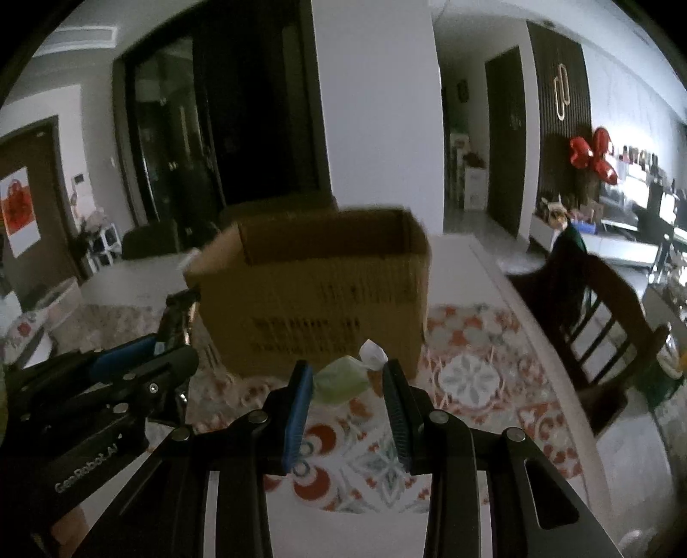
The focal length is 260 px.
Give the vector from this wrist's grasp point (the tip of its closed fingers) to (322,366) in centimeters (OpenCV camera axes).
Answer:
(-2.8, 3.8, 14.4)

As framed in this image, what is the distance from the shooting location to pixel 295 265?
0.20m

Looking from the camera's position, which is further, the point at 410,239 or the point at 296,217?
the point at 296,217

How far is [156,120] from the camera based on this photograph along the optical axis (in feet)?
3.78

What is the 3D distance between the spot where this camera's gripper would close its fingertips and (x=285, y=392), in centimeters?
4.5

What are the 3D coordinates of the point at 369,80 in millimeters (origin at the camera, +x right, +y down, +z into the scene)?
(106, -1031, 960)

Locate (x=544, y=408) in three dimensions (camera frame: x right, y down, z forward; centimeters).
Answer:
(21.5, 12.4, 21.1)

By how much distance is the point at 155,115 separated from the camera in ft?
3.70

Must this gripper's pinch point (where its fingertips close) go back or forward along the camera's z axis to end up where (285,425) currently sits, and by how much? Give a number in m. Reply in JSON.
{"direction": "back", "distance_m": 0.057}

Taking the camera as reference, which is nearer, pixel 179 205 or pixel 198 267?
pixel 198 267

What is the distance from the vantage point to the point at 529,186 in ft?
6.17

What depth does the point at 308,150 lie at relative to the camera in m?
1.30

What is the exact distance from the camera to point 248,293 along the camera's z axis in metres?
0.22

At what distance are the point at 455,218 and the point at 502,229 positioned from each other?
589 millimetres

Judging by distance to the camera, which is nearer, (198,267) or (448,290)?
(198,267)

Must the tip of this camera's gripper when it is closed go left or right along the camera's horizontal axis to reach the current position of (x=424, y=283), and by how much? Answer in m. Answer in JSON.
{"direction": "right", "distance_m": 0.061}

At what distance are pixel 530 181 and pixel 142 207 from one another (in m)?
3.28

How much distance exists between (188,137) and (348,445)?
1.85m

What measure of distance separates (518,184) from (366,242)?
266.9 cm

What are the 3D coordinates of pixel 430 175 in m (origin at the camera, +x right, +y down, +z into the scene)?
(0.425, -0.617, 1.218)

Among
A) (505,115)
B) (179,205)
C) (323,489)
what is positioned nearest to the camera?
(323,489)

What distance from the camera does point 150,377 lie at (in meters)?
0.09

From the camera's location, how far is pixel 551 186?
169.9cm

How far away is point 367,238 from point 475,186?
3298mm

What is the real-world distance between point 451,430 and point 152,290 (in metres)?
0.70

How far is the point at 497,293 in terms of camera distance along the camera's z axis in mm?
393

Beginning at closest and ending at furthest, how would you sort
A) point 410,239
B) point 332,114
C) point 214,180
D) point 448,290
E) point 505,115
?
point 410,239
point 448,290
point 332,114
point 214,180
point 505,115
